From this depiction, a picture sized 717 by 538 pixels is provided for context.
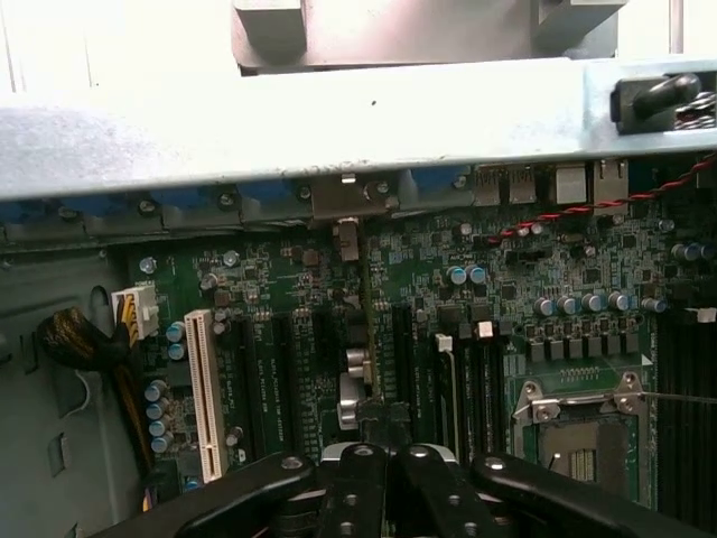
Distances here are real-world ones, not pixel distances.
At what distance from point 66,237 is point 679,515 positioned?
0.326m

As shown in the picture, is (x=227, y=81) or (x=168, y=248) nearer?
(x=227, y=81)

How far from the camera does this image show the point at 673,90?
0.228 feet

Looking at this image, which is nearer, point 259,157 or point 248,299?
point 259,157

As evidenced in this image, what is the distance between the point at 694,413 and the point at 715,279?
7.5 cm

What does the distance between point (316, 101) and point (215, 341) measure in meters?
0.176

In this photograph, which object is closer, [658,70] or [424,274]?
[658,70]

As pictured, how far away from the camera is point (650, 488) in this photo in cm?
24.6

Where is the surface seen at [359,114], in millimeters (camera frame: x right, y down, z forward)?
(0, -27, 74)

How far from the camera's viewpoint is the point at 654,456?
0.244 m

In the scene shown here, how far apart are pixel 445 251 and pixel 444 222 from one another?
1.5cm

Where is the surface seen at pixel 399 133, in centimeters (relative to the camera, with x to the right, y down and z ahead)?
(0.7, -2.4, 7.4)

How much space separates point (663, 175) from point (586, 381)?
115 millimetres

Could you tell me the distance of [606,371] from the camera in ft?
0.782

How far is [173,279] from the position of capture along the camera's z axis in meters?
0.223

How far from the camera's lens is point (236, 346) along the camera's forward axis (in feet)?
0.734

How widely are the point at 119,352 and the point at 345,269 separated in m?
0.108

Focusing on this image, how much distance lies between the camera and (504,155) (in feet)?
0.248

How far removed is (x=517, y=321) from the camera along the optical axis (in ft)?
0.767

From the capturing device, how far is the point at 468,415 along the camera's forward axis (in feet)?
0.770

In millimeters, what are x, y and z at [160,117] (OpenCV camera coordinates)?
(-32, -26, 72)
